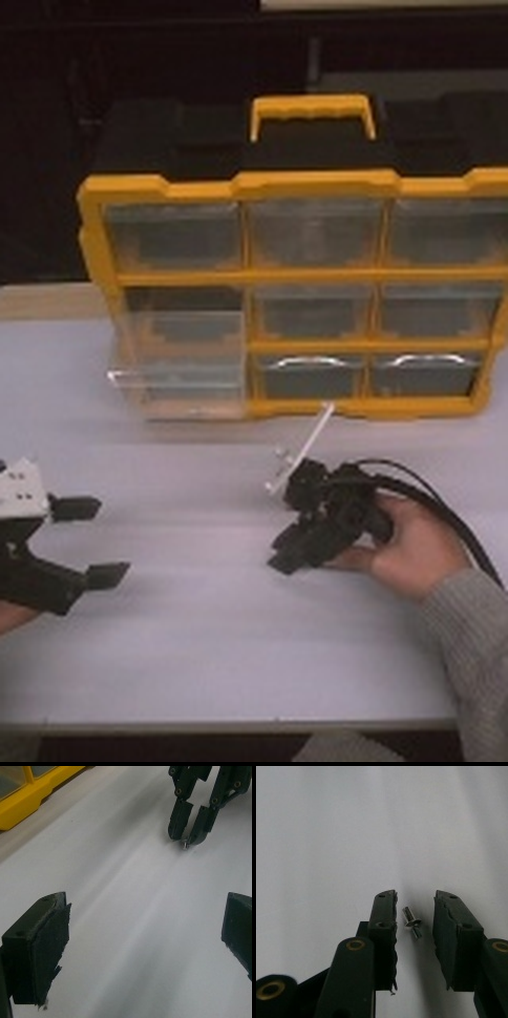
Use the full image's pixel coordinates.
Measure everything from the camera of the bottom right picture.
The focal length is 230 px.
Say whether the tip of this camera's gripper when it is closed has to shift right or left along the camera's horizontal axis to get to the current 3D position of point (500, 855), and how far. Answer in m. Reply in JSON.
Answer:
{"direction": "right", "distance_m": 0.047}

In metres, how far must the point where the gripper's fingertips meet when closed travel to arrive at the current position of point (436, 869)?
0.026

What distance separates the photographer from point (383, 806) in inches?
5.49

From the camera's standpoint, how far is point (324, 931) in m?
0.128

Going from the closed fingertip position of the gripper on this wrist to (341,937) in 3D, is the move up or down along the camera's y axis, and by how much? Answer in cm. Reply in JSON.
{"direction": "down", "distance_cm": 1.8}

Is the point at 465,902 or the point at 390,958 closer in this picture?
the point at 390,958

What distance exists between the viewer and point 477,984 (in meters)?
0.068

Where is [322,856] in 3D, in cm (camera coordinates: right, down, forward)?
(-3.6, -2.1, 14.1)

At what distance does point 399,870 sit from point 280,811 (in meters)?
0.095

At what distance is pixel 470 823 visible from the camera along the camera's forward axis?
12.3cm

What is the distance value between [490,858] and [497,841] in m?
0.010

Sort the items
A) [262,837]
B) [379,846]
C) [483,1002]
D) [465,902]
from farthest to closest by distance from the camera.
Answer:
[262,837], [379,846], [465,902], [483,1002]

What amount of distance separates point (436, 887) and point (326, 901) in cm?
6.2

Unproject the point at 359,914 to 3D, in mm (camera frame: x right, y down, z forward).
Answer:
(-12, 12, 125)

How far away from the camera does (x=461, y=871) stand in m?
0.118

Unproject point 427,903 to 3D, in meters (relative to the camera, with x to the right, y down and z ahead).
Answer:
(0.024, 0.006, 0.118)

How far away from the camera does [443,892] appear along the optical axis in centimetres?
9.3

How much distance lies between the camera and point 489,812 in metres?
0.122

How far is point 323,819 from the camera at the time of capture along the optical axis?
0.148 metres

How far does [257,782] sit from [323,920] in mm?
120

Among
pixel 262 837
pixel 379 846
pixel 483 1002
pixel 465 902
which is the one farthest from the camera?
pixel 262 837

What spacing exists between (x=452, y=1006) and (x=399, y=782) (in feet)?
0.422

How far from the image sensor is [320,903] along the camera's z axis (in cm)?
13.3

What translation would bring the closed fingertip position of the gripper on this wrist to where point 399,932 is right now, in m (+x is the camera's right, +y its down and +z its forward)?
(-0.005, 0.014, 0.005)

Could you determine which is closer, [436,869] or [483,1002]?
[483,1002]

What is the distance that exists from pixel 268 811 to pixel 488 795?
0.142m

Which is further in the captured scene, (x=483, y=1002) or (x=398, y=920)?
(x=398, y=920)
